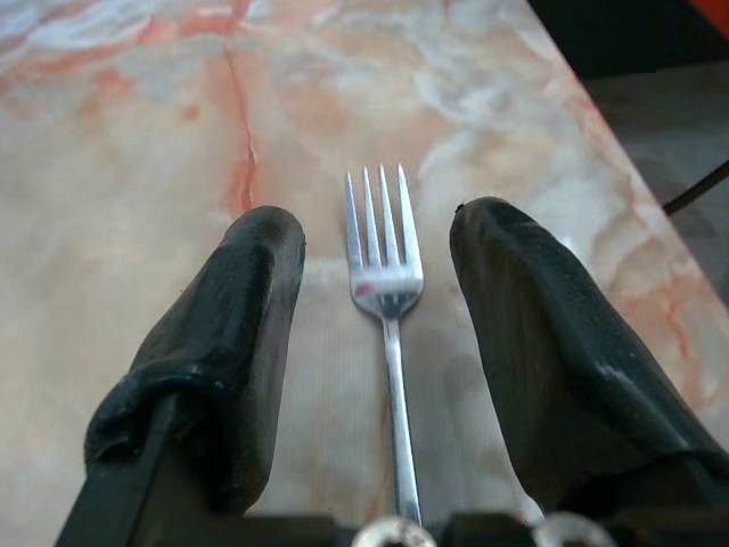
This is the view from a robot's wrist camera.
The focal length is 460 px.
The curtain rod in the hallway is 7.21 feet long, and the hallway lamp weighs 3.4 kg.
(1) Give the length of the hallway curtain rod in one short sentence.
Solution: The hallway curtain rod is 7.21 feet long.
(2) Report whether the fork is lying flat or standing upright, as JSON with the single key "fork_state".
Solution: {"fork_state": "lying flat"}
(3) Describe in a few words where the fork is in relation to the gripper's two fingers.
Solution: Between the two fingers
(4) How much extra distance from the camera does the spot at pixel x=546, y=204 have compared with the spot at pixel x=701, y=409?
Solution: 4.5 cm.
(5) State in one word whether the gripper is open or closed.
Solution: Open
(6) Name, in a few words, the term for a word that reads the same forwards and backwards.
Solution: A palindrome
